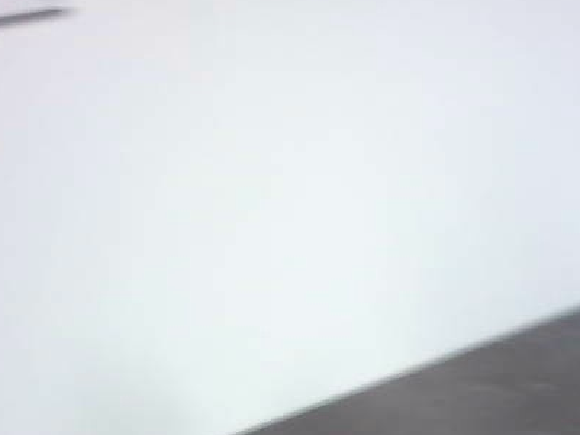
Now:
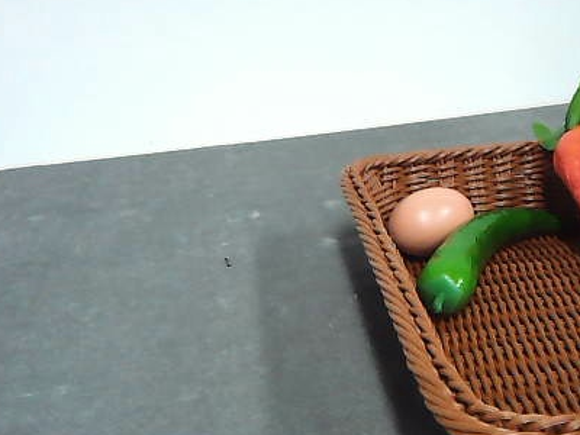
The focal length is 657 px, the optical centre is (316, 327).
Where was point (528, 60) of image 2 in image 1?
[388, 342]
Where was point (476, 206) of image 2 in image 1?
out of view
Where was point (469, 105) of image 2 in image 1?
[346, 386]
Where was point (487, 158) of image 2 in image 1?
out of view
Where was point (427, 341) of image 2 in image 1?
out of view
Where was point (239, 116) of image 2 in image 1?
out of view
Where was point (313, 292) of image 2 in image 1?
out of view
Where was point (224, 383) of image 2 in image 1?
out of view
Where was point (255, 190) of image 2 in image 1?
out of view
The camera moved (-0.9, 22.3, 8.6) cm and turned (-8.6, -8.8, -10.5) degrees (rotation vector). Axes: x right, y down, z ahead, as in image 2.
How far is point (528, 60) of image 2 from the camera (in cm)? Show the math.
In image 1: (388, 342)
Lens distortion: small
With the camera's turn undone = (388, 342) rotated by (8.6, 8.8, 10.5) degrees = (498, 265)
Shift in y = 265 - 60 = 205 px
Pixels from centre = 265 - 327 = -62 px
Depth = (focal length * move down - pixels from centre * move ahead) / shift = (657 * 22.3 - (-62) * 8.6) / 205 = (14651.1 - (-533.2)) / 205 = 15184.3 / 205 = 74.1 cm
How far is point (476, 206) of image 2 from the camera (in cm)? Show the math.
In image 1: out of view, so can't triangulate
Depth by eye ≈ 46.1 cm
